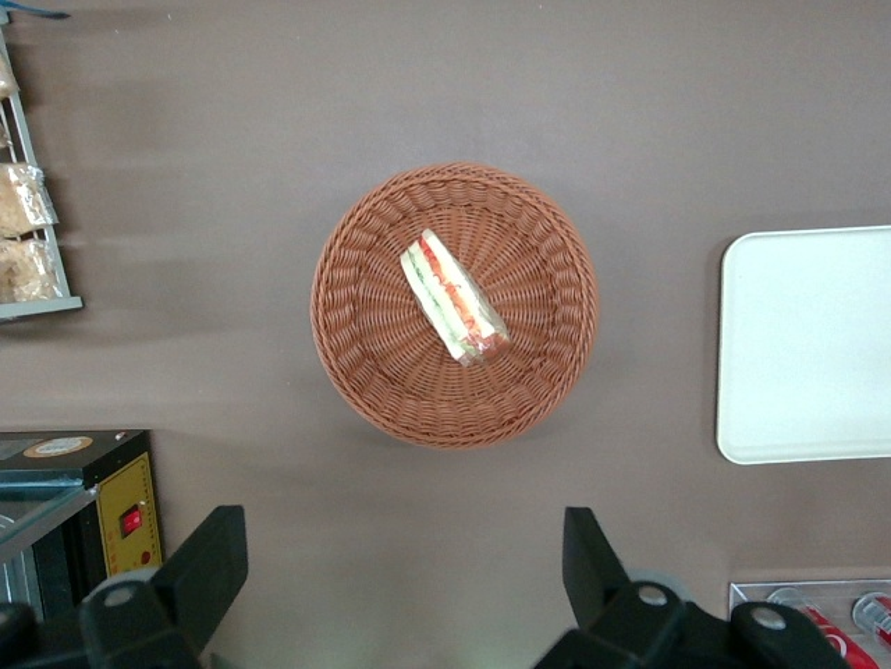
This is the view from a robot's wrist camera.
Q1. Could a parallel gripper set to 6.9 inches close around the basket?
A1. No

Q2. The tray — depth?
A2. 23.9 inches

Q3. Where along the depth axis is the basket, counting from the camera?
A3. 23.5 inches

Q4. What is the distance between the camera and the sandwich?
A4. 19.8 inches

